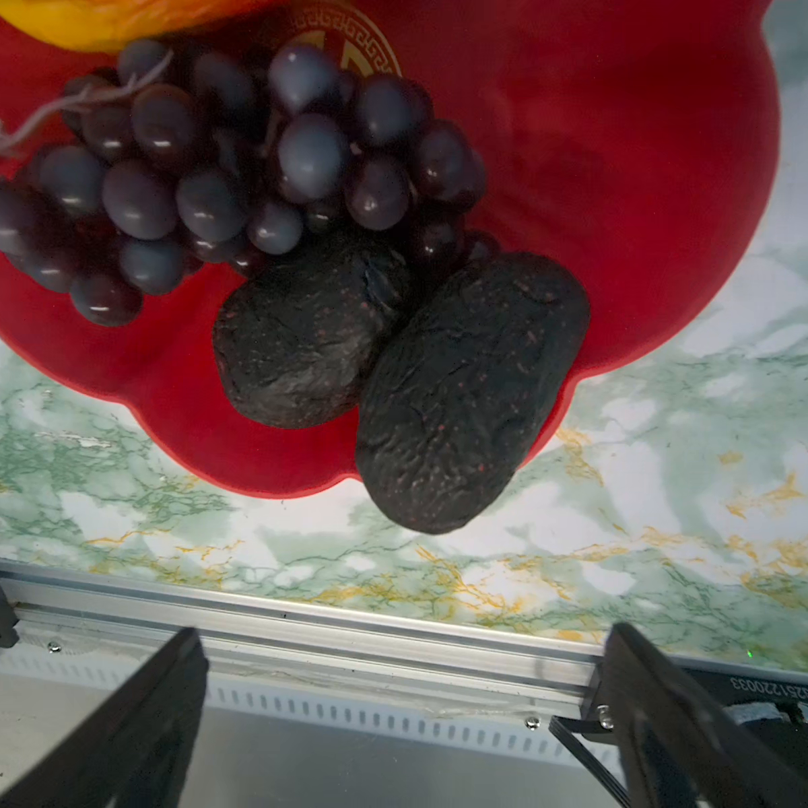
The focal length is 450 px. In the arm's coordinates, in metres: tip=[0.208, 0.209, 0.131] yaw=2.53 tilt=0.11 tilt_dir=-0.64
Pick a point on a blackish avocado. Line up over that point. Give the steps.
Blackish avocado: pixel (467, 377)
Spot straight below the gripper: (410, 515)
Error right in the picture ≈ 0.014 m
Error up in the picture ≈ 0.038 m
Picture right, in the arm's axes = (cos(yaw), sin(yaw)) = (cos(2.53), sin(2.53)) = (-0.819, 0.574)
Picture up, in the arm's axes = (-sin(yaw), cos(yaw)) = (-0.574, -0.819)
Move = error right * picture right + error up * picture up = 0.014 * (-0.819, 0.574) + 0.038 * (-0.574, -0.819) = (-0.033, -0.023) m
Goal = tip + move = (0.208, 0.209) + (-0.033, -0.023) = (0.175, 0.186) m
Distance to move = sqrt((-0.033)^2 + (-0.023)^2) = 0.040 m
Lined up before the move (within 0.02 m)? 0.040 >= 0.02, so no
